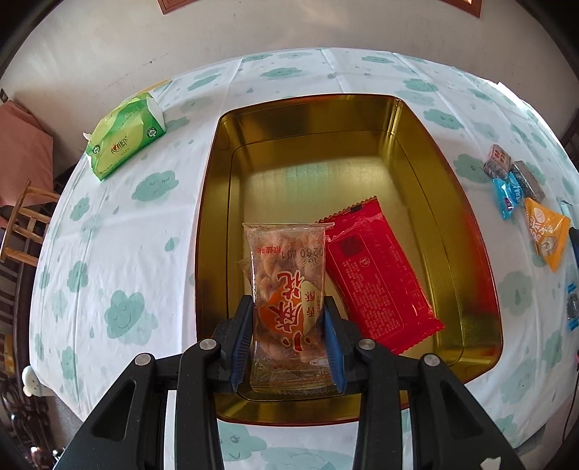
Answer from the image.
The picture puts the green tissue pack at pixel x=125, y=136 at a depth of 22 cm.
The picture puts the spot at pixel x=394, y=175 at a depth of 18 cm.
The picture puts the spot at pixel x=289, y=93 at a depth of 26 cm.
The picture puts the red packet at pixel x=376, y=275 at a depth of 14 cm.
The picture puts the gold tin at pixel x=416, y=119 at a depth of 14 cm.
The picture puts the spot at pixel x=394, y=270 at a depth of 14 cm.
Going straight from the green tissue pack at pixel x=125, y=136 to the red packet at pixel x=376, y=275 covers 35 cm.
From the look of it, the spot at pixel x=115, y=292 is 17 cm from the camera.
